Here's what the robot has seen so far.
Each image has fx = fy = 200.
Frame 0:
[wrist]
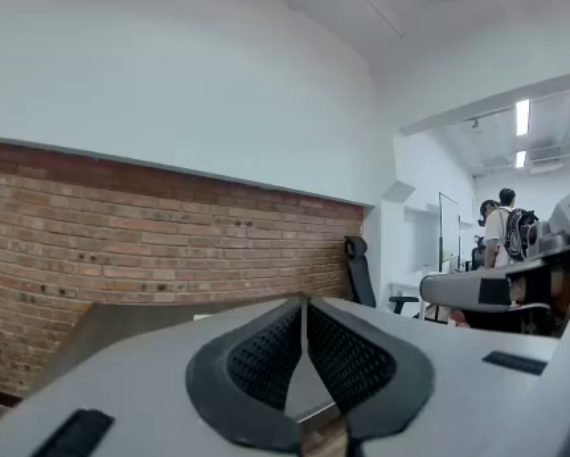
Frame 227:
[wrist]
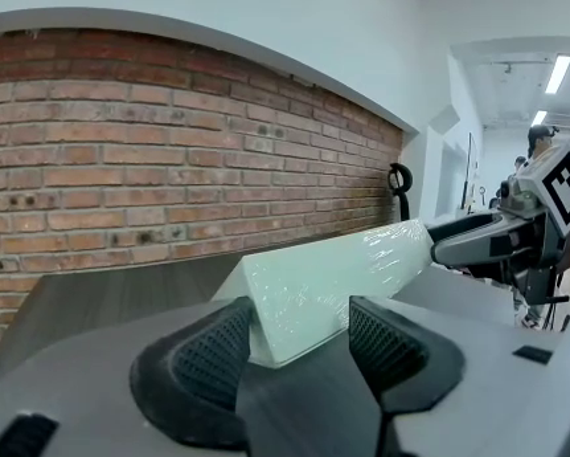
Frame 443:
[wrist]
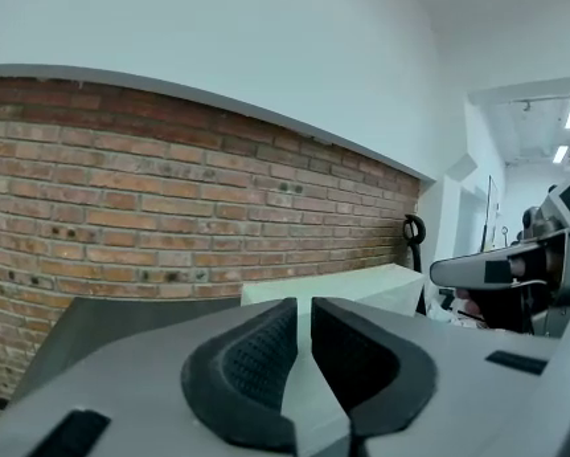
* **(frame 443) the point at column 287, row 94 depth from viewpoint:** 0.6 m.
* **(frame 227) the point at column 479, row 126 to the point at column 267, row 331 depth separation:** 2.9 m.
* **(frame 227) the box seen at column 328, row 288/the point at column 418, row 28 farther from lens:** The point at column 418, row 28.
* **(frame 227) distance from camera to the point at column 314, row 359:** 0.3 m.
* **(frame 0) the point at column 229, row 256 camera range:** 1.1 m.
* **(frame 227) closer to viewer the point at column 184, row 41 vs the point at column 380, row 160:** The point at column 184, row 41.
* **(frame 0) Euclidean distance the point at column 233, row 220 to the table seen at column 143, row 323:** 0.7 m.
